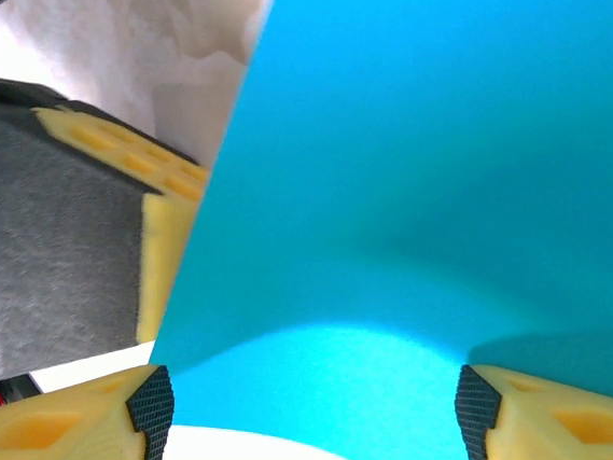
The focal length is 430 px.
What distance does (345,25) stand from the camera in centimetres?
9.0

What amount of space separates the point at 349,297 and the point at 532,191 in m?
0.047

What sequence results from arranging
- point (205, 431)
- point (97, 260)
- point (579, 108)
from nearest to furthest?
point (579, 108), point (97, 260), point (205, 431)

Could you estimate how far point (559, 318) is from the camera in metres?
0.078

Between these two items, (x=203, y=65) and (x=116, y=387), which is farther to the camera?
(x=203, y=65)

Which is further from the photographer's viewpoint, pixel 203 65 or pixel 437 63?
pixel 203 65

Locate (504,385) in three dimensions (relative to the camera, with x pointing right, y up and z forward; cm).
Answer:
(3.7, -2.9, 7.7)

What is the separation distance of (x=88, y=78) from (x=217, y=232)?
112 millimetres

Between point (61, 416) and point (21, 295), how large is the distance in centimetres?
3.2

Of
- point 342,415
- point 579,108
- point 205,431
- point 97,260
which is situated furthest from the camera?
point 205,431

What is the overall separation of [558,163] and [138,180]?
0.082 m

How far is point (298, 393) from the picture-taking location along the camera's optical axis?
11.7 cm

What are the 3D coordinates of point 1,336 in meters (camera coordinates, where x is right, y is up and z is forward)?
(-0.066, -0.023, 0.093)

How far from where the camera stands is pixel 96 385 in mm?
81

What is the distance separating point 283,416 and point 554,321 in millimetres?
78

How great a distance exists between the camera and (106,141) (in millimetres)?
104

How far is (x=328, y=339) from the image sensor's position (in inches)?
4.27

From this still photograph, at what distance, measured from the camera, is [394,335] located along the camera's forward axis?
0.099 meters

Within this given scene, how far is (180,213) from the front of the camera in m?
0.090

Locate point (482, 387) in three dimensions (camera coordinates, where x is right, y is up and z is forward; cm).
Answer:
(3.4, -3.0, 8.1)

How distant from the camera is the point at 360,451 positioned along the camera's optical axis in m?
0.115

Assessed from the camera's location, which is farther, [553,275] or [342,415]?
[342,415]

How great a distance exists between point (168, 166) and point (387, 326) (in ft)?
0.228
